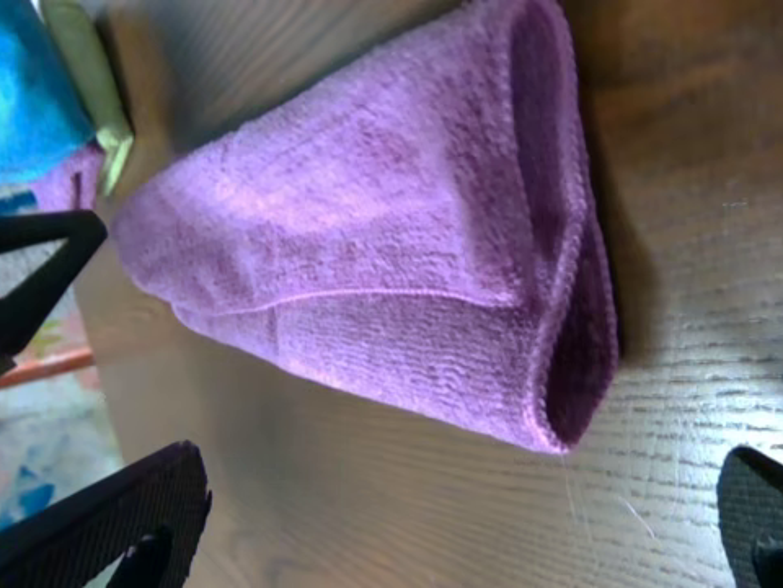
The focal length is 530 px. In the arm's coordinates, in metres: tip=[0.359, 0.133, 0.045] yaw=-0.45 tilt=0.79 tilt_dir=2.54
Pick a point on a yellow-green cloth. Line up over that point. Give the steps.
Yellow-green cloth: at (90, 64)
Where the gripper would land: (550, 425)
Error right in the image ≈ -0.422 m
Error up in the image ≈ 0.099 m
Image right, in the arm's axes = (cos(yaw), sin(yaw)) = (cos(-0.45), sin(-0.45)) = (0.900, -0.435)
Image up, in the arm's axes = (-sin(yaw), cos(yaw)) = (0.435, 0.900)
Move = error right * image right + error up * image up = -0.422 * (0.900, -0.435) + 0.099 * (0.435, 0.900) = (-0.337, 0.273) m
Target = tip + move = (0.359, 0.133) + (-0.337, 0.273) = (0.022, 0.406) m
Length of the move = sqrt((-0.337)^2 + 0.273^2) = 0.434 m
Lined up already (within 0.02 m)? 0.434 >= 0.02, so no
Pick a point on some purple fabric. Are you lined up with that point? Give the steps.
Purple fabric: at (366, 239)
Where the gripper would land: (550, 425)
Error right in the image ≈ -0.080 m
Error up in the image ≈ 0.026 m
Image right, in the arm's axes = (cos(yaw), sin(yaw)) = (cos(-0.45), sin(-0.45)) = (0.900, -0.435)
Image up, in the arm's axes = (-sin(yaw), cos(yaw)) = (0.435, 0.900)
Move = error right * image right + error up * image up = -0.080 * (0.900, -0.435) + 0.026 * (0.435, 0.900) = (-0.061, 0.058) m
Target = tip + move = (0.359, 0.133) + (-0.061, 0.058) = (0.298, 0.191) m
Length of the move = sqrt((-0.061)^2 + 0.058^2) = 0.084 m
Lined up (within 0.02 m)? 0.084 >= 0.02, so no
